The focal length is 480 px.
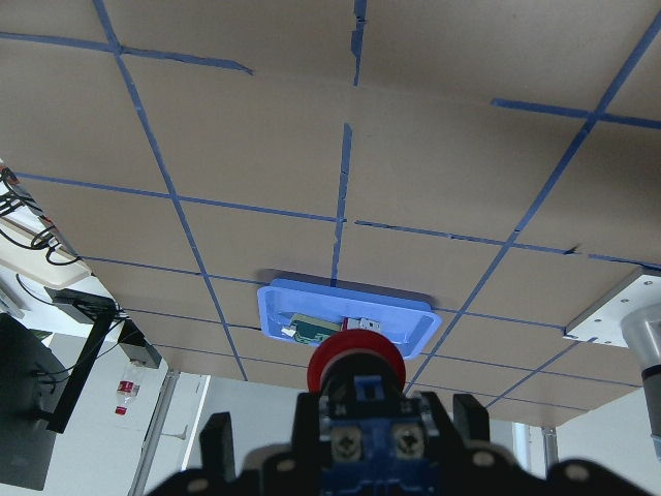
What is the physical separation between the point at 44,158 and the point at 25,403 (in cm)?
74.9

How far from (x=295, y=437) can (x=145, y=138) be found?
0.54 metres

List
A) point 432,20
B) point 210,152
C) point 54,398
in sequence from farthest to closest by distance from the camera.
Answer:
point 54,398, point 210,152, point 432,20

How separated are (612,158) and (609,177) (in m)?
0.03

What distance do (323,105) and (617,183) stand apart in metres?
0.34

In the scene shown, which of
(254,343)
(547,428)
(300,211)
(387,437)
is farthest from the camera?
(547,428)

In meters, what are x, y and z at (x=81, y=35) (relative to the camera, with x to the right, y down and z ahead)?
(-0.245, -0.210, 0.468)

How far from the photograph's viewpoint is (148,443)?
1482mm

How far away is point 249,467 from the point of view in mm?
114

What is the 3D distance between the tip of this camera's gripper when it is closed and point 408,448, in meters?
0.03

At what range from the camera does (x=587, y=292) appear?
0.73m

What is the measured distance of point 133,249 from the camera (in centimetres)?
84.4

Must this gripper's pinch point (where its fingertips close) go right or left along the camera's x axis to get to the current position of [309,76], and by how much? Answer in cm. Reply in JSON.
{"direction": "left", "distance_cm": 3.4}

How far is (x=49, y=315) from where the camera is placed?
4.623 ft

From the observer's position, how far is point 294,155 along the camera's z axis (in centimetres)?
57.0

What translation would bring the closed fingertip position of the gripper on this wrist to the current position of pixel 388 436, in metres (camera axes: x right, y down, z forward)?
(0.004, -0.006, -0.028)

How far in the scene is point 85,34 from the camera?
466 mm

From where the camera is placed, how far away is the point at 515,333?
2.934ft

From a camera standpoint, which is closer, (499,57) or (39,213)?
(499,57)

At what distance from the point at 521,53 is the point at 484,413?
343 mm

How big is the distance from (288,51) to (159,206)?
35.9cm

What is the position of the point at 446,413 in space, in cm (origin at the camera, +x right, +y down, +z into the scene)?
(3.4, 4.8, 14.1)

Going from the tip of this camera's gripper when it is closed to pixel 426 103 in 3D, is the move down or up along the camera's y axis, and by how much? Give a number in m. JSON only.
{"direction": "up", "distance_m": 0.202}

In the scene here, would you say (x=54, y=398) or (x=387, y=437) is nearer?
(x=387, y=437)

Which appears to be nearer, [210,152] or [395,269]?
[210,152]

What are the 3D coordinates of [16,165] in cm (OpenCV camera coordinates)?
(-44.7, -11.9, 67.7)

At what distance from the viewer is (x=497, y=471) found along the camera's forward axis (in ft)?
0.36
